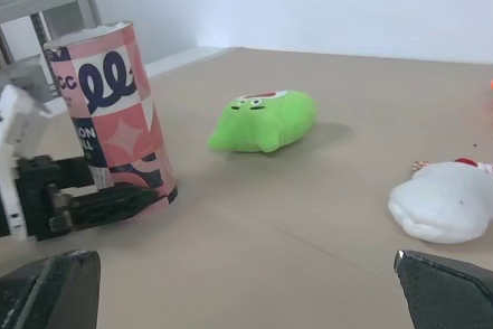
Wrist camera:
What's your best estimate of how long the green plush is? No need to be exact.

10 cm

the green plush broader than 10 cm
Yes or no?

no

